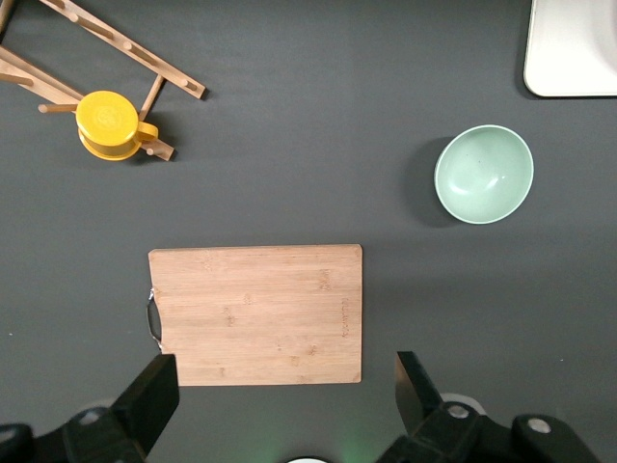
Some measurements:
Tell me how much farther the gripper must advance to line up with the yellow cup. Answer: 294 mm
To aim straight at the yellow cup, how far up or down in the gripper's own frame should the gripper travel? Answer: 171 mm up
so is the yellow cup left of the tool tip or what Answer: yes
